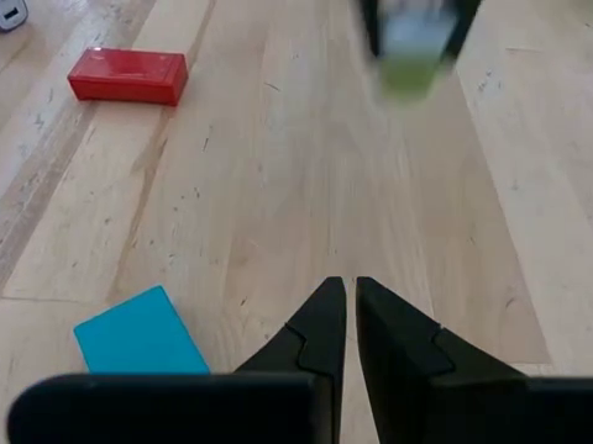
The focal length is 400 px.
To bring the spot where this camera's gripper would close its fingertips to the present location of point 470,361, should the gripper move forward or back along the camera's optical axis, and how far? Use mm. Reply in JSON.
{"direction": "back", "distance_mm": 48}

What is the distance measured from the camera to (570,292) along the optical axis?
18.5cm

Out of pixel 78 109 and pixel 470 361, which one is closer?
pixel 470 361

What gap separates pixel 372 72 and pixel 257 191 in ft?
0.449

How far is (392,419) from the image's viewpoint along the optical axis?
0.073 m

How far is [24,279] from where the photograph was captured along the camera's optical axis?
181 mm

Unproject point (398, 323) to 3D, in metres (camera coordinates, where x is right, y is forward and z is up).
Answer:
(0.019, 0.075, -0.019)

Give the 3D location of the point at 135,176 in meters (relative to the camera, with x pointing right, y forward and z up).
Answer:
(-0.086, 0.218, 0.024)

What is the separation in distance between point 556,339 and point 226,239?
15.6cm

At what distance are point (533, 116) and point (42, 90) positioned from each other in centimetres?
31.9

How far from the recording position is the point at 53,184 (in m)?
0.213

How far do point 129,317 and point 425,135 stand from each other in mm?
193

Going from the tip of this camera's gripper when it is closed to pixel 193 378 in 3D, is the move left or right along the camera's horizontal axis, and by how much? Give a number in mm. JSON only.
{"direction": "left", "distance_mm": 24}

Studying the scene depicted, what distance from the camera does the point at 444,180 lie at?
0.737ft

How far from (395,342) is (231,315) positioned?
0.116 m

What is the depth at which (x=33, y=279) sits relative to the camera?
181mm

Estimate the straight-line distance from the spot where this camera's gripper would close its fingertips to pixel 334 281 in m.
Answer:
0.009

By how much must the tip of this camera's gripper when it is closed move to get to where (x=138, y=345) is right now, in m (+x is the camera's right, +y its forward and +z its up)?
(-0.072, 0.040, -0.026)

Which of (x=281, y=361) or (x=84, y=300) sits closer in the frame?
(x=281, y=361)

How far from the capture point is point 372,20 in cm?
17.7

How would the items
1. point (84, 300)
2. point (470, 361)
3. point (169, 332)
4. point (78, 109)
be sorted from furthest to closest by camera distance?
point (78, 109)
point (84, 300)
point (169, 332)
point (470, 361)

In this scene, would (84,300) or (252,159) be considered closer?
(84,300)

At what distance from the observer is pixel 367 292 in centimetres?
9.3

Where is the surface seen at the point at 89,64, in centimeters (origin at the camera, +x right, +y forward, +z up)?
(-12.6, 24.8, 9.6)

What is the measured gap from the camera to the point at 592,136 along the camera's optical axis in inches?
9.94

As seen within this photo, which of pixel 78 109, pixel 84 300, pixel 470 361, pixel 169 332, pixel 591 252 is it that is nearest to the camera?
pixel 470 361
